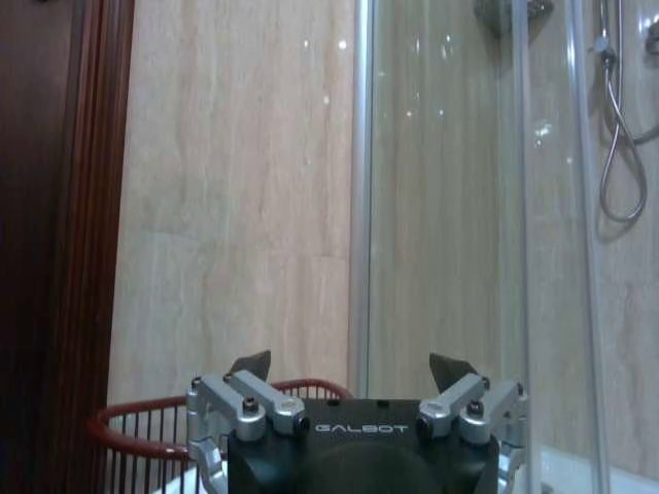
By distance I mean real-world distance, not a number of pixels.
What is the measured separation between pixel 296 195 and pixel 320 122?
15.9 centimetres

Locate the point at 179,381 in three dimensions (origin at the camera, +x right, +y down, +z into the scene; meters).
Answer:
(-0.254, 0.159, 0.546)

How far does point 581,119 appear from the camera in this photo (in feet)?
1.813

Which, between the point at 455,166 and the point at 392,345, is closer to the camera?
the point at 455,166

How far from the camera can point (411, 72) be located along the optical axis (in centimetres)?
79.0

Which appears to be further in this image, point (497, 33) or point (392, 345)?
point (392, 345)

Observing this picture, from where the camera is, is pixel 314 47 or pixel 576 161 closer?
pixel 576 161

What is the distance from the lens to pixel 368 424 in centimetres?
13.6

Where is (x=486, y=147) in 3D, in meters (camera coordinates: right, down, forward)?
(0.287, -0.148, 0.630)

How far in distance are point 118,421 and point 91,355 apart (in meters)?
0.081

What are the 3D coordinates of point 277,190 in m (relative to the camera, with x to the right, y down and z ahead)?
(-0.120, -0.096, 0.701)

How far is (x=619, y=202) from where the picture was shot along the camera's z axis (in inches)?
43.54

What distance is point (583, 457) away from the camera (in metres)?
0.494

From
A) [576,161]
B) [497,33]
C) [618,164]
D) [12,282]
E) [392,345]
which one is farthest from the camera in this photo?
[618,164]

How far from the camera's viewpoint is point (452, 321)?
651 millimetres

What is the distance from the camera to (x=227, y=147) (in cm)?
64.0

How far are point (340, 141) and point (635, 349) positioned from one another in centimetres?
104.3

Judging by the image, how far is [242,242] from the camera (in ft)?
2.105

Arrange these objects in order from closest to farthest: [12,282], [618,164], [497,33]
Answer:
1. [12,282]
2. [497,33]
3. [618,164]

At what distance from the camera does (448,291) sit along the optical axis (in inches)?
26.14

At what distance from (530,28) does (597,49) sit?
0.782m

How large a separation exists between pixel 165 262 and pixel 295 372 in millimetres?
296

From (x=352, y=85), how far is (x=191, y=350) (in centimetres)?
61.5
